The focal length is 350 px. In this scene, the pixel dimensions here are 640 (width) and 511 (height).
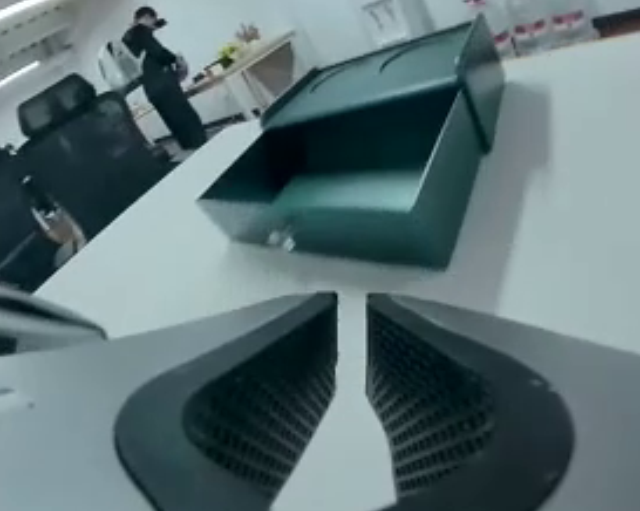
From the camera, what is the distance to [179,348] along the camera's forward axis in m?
0.085

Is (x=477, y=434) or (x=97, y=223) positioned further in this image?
(x=97, y=223)

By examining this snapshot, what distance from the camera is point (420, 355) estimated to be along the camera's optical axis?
90 millimetres

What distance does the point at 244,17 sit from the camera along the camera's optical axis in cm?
271.5

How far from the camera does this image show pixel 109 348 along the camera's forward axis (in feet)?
0.266

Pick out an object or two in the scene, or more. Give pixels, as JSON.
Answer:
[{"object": "box", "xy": [355, 151]}]

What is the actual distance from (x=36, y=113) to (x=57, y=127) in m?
0.100

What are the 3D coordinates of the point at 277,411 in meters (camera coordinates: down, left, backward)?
(0.042, 0.011, -0.098)

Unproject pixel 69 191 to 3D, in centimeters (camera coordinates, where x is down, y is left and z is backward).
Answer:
(-18.5, 97.5, -123.3)

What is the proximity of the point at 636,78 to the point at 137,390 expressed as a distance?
0.372 metres

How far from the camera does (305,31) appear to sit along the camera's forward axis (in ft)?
8.014

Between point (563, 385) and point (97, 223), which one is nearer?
point (563, 385)

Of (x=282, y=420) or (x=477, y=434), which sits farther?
(x=282, y=420)

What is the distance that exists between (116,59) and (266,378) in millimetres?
3247

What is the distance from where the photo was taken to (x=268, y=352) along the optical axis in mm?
89

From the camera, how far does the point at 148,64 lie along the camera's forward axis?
2.471 meters

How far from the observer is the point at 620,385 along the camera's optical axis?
5.8cm
